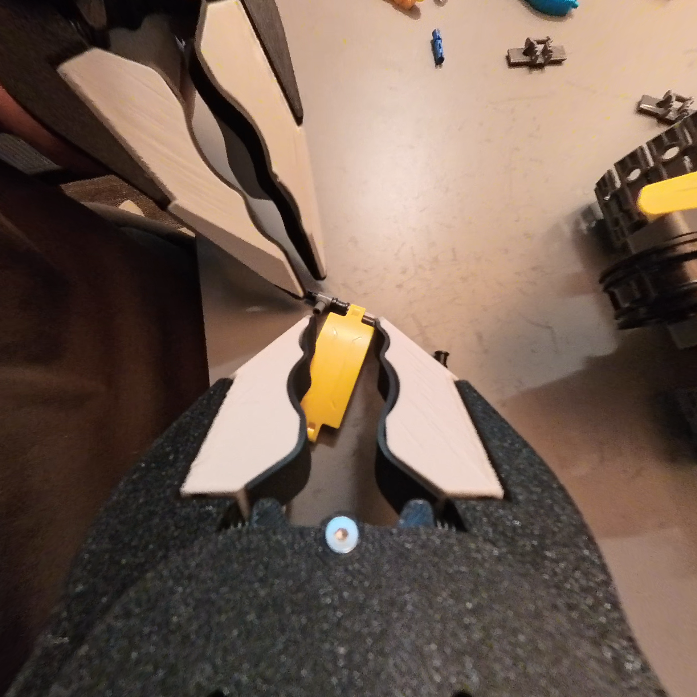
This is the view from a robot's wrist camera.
Point <359, 517> — depth (meters)? Round it.
Answer: 0.14
Depth of point <11, 558> from the viewer (meters)? Round it.
Answer: 0.11
Please report the distance between the lens and point <44, 313>. (Unit: meters) Round it.
Answer: 0.13
What's the z-distance of point <642, 100> from the camera (meters)? Round it.
Answer: 0.19
Depth estimate for point <369, 366>, please. (Unit: meters) Round it.
Answer: 0.15
Please tell me the depth of point <457, 239> as seen from the camera. (Unit: meters) Round it.
Answer: 0.17
From the camera, how far is point <589, 384> (meters)? Round it.
Answer: 0.15
